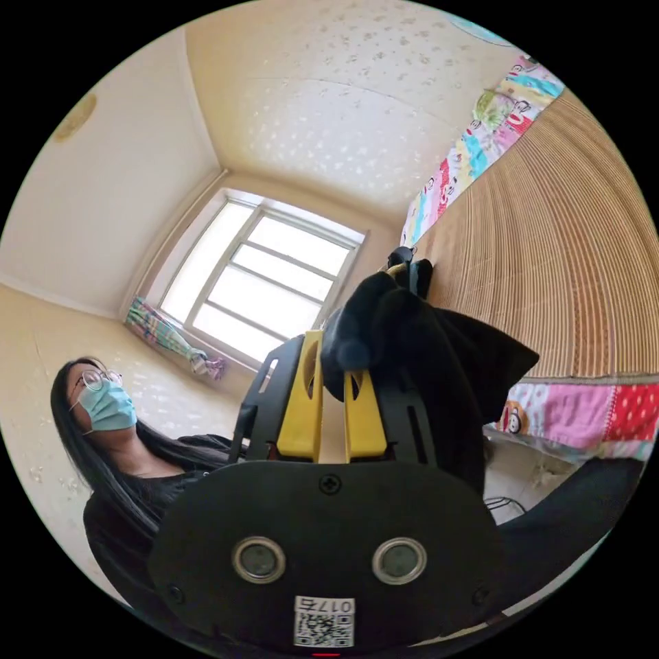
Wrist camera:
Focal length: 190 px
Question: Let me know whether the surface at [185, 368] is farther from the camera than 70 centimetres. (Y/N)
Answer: Y.

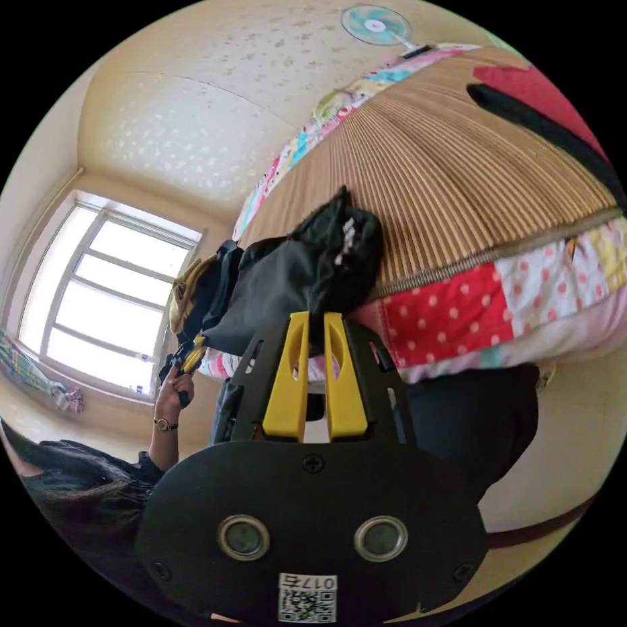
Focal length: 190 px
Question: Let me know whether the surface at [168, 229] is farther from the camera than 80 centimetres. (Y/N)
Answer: Y.

